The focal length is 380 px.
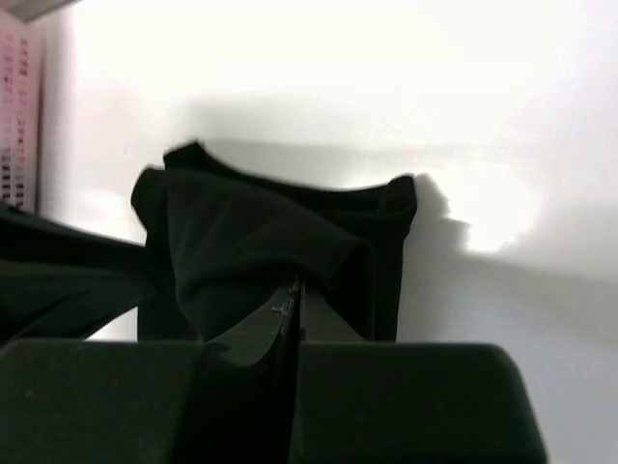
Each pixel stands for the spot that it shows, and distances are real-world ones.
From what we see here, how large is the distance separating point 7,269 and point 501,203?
0.220 meters

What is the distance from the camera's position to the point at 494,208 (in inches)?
5.79

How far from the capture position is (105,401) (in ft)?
0.101

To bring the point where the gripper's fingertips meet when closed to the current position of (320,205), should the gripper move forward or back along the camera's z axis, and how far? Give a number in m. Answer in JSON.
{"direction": "forward", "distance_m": 0.044}

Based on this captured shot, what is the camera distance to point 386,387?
0.031 metres

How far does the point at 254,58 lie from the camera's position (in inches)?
8.75

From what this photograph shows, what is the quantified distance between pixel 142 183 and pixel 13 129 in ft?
0.931

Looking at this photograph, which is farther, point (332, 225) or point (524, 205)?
point (332, 225)

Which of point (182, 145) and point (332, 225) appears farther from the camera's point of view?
point (182, 145)

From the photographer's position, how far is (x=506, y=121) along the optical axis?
0.143 m

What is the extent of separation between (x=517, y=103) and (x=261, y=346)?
5.05 inches

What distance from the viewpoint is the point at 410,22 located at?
0.537ft

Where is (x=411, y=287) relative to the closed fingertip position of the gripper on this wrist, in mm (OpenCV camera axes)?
(48, 7, 21)

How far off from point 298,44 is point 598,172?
151 millimetres

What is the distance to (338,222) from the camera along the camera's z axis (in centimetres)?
17.9

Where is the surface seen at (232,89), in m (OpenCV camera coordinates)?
(-0.053, -0.087, 0.235)

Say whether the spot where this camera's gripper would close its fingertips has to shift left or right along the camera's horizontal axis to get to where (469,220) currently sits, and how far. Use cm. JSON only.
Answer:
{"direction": "right", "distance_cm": 6.7}

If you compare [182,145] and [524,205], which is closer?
[524,205]

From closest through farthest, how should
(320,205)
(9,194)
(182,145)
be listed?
(320,205) → (182,145) → (9,194)

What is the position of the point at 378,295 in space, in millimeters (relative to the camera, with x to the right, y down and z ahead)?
(27, 30, 172)

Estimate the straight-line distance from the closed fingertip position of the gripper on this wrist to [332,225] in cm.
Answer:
2.9

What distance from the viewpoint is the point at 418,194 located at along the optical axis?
166mm

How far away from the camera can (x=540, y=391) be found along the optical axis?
0.462 ft

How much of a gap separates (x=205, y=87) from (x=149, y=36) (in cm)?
8.7

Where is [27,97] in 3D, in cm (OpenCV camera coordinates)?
(-31.8, -14.4, 41.0)

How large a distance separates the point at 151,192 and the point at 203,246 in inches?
3.12

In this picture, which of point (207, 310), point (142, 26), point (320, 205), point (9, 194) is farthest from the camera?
point (9, 194)
